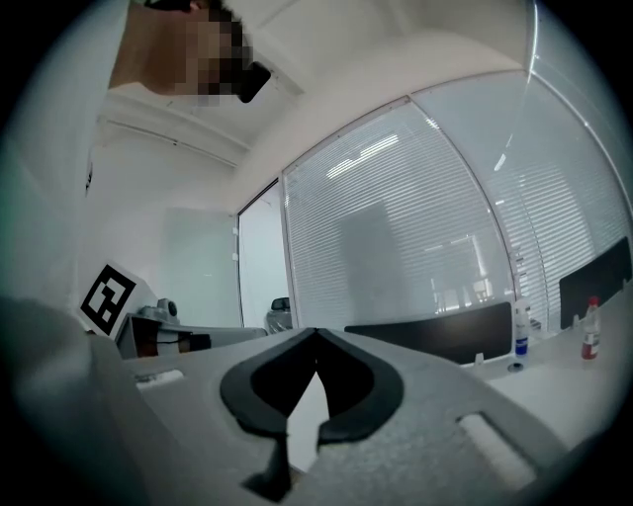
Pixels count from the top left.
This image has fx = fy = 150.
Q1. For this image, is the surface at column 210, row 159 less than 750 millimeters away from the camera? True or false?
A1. False.

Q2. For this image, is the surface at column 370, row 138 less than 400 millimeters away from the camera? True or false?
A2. False.

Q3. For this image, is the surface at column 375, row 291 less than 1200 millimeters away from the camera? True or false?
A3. True.

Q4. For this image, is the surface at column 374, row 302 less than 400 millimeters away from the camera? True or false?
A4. False.

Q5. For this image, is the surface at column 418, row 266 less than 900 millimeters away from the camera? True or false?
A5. True.

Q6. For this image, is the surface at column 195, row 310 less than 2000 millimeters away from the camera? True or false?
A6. True.

